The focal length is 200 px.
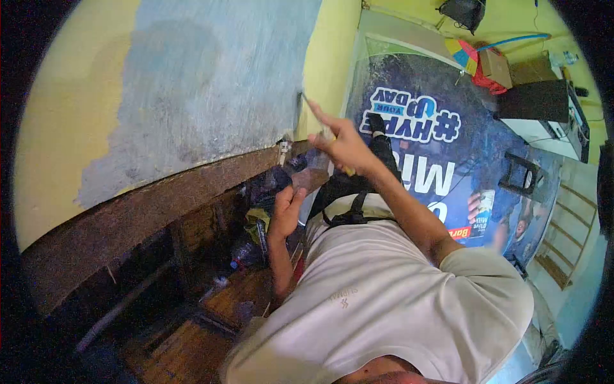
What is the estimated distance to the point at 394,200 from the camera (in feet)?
1.16

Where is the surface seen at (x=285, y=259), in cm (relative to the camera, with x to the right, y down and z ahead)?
(-6.2, 14.7, 40.1)

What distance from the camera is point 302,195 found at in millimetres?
408

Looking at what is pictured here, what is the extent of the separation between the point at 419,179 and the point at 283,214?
1.39 meters

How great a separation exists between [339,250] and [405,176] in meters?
1.33

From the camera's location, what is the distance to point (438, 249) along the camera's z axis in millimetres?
343

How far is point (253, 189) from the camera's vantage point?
1.66 metres

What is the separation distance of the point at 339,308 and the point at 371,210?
0.922 feet

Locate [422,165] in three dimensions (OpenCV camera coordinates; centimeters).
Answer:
(85.7, -20.0, 138.1)

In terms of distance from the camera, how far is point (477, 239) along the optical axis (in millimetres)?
1488

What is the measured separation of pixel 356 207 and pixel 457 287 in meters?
0.31

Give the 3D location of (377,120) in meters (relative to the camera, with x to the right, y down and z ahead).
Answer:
(0.472, -0.526, 1.350)

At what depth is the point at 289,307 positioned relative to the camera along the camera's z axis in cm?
24.3

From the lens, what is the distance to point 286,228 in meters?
0.40

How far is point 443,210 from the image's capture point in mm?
1468

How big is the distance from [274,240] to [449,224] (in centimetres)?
173.5

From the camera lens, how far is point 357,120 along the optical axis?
1.38m
